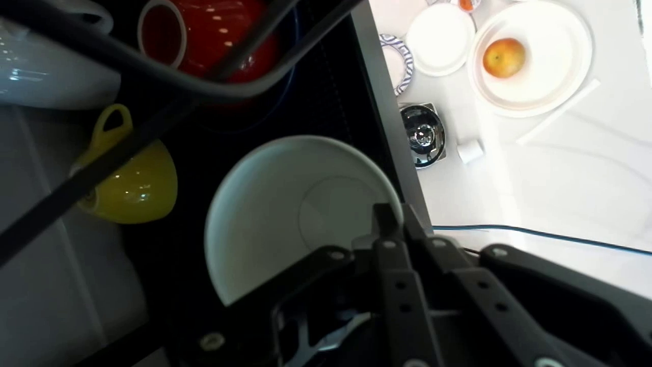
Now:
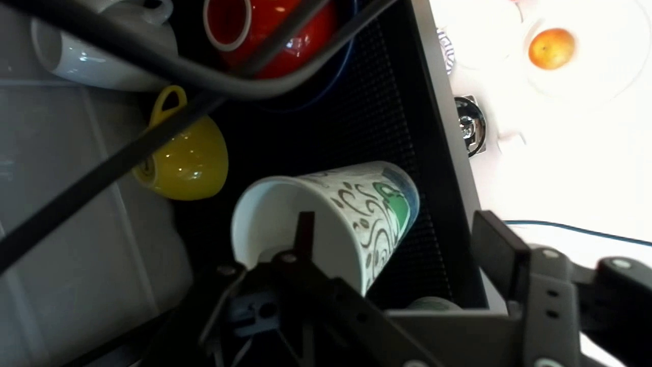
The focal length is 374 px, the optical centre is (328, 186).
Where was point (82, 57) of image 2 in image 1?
[13, 76]
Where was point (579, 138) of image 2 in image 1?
[533, 143]
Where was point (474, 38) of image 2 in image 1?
[432, 48]
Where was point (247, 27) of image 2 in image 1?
[182, 52]
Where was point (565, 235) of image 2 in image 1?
[522, 237]
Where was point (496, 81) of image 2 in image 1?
[454, 89]
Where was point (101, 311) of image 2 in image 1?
[42, 347]
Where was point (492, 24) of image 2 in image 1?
[448, 33]
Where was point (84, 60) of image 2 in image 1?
[15, 80]
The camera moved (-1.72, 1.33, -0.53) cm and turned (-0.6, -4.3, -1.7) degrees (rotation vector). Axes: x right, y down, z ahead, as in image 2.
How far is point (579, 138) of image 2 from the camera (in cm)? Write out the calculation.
Match in image 1: (533, 143)
Lens distortion: small
With the camera's turn undone = (533, 143) rotated by (0.6, 4.3, 1.7) degrees = (573, 144)
Disparity in x = 573 - 579 = -6 px, too small to triangulate
Depth by eye: about 76.2 cm
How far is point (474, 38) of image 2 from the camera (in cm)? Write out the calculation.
Match in image 1: (432, 48)
Lens distortion: small
With the camera's turn undone = (432, 48) rotated by (0.6, 4.3, 1.7) degrees = (468, 44)
Disparity in x = 468 - 474 = -6 px, too small to triangulate
Depth by eye: about 82.9 cm
